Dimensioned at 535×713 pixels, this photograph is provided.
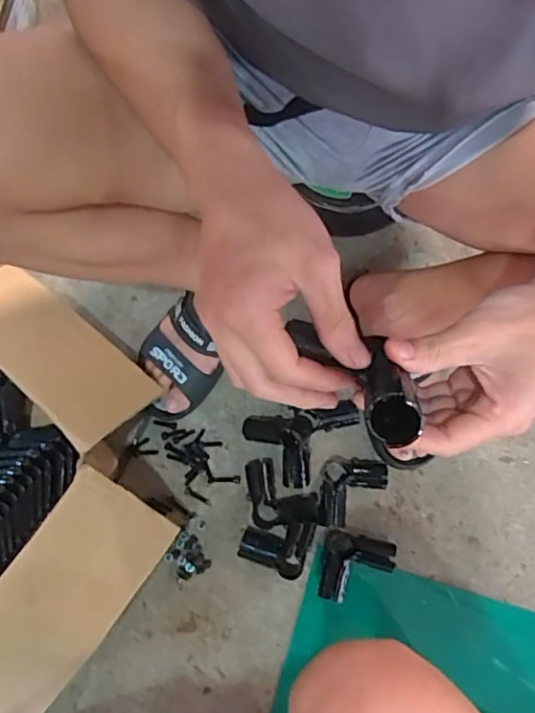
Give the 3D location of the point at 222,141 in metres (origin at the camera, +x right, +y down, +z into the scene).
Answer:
(-0.025, -0.123, 0.328)

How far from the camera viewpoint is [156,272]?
57.2cm

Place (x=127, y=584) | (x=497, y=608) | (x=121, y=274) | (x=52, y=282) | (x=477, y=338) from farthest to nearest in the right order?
1. (x=52, y=282)
2. (x=497, y=608)
3. (x=127, y=584)
4. (x=121, y=274)
5. (x=477, y=338)

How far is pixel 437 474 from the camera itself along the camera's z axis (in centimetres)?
73.3

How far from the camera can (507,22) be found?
323 millimetres

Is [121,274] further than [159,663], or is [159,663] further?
[159,663]

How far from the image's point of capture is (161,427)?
745 mm

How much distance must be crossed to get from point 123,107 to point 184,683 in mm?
634

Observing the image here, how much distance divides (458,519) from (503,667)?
169 mm

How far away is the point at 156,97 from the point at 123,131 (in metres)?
0.10

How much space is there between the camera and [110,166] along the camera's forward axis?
0.44 m

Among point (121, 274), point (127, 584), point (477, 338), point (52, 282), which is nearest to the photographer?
point (477, 338)

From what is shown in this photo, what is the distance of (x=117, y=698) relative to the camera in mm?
685

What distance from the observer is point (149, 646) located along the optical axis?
2.291 feet

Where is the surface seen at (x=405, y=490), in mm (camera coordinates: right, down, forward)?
(176, 171, 734)

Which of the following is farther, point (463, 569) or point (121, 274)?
point (463, 569)

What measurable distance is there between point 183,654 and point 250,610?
0.10 m

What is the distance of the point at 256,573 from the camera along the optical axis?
712mm

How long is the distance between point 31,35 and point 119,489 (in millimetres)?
432

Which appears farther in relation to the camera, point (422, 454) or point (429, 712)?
point (422, 454)

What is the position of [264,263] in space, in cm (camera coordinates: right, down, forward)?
(-0.2, -4.9, 30.0)

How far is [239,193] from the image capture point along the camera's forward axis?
318mm

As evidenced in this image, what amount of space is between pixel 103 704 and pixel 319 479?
1.213ft
